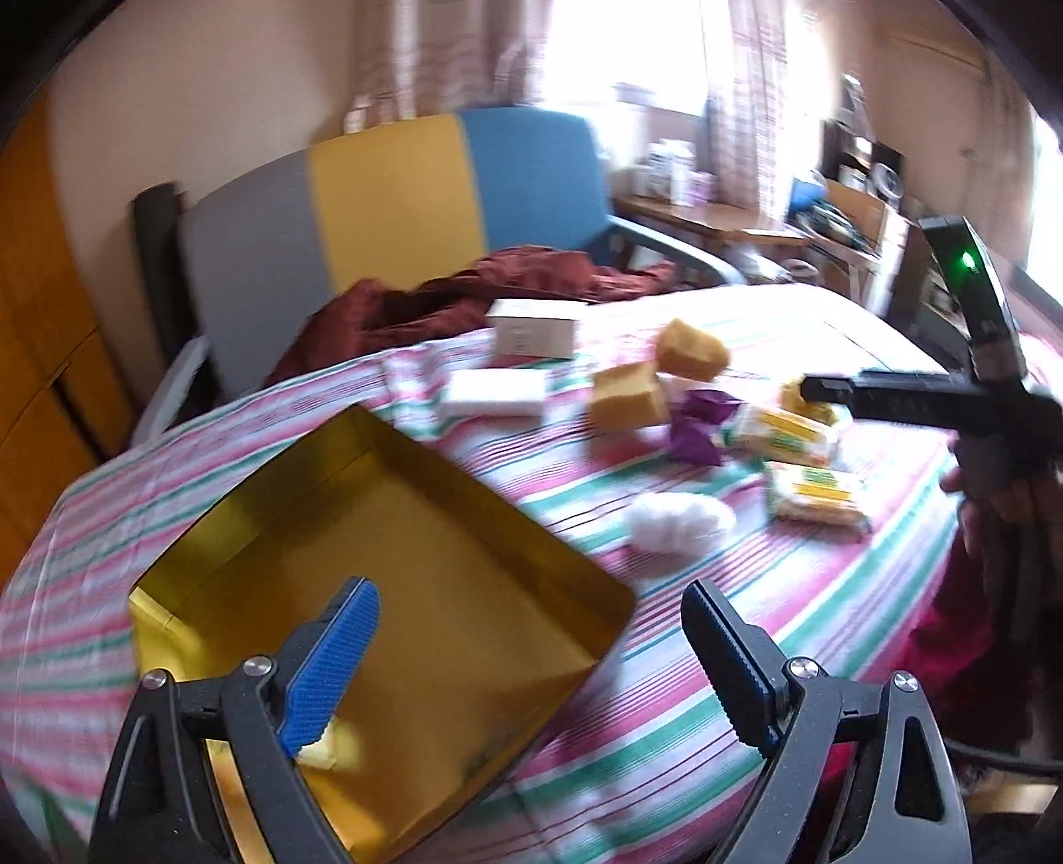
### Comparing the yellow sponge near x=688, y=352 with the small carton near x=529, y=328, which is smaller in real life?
The yellow sponge.

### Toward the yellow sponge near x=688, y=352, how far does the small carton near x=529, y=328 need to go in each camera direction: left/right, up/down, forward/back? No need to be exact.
133 millimeters to the right, 57 millimeters down and 122 millimeters back.

